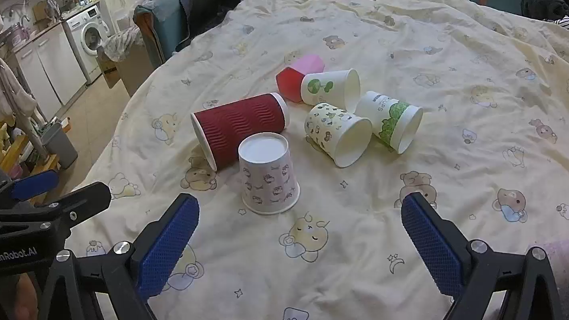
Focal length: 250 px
Operator: Which direction, left or right, in the image should the patterned paper cup at (344,134) be carried to place it onto the large red ribbed cup at (221,127)?
Robot: left
Operator: If a cloth is pulled across the picture starting from the right edge, which gets covered first: the large red ribbed cup at (221,127) or the patterned paper cup at (344,134)?
Robot: the patterned paper cup
